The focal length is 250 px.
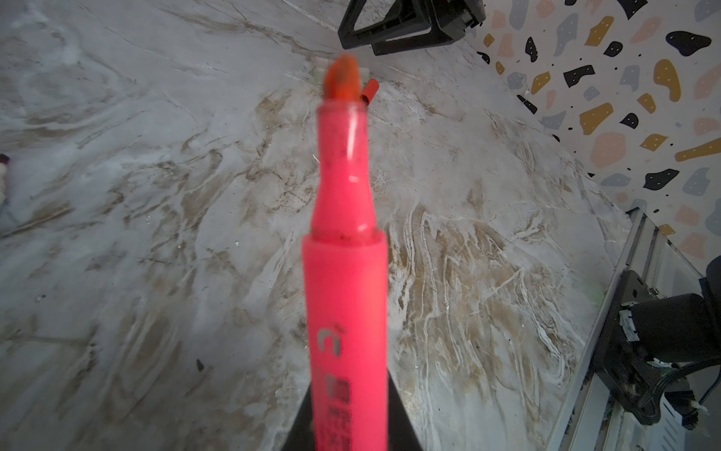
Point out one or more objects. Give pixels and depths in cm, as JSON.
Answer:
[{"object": "pink highlighter", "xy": [348, 273], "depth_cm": 4.2}]

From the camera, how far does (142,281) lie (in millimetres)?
160

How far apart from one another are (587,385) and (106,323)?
408 millimetres

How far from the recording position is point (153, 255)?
168 millimetres

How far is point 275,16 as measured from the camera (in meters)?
0.330

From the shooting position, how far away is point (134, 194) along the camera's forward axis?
17.9 centimetres

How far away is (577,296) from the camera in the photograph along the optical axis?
0.312 meters

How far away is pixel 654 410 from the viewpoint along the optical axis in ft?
0.861

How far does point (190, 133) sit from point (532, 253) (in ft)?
1.267

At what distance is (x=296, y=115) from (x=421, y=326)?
0.757 feet

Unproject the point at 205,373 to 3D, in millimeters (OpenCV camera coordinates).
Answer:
(-91, 76, 152)

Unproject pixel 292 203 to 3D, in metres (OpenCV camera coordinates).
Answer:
(-0.056, -0.027, 0.222)

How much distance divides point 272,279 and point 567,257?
0.377 meters

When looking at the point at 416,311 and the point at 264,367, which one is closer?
the point at 264,367

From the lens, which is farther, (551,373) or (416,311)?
(551,373)

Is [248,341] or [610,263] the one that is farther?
[610,263]

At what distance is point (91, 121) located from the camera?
19.0 centimetres

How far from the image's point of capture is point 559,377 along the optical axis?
249 millimetres
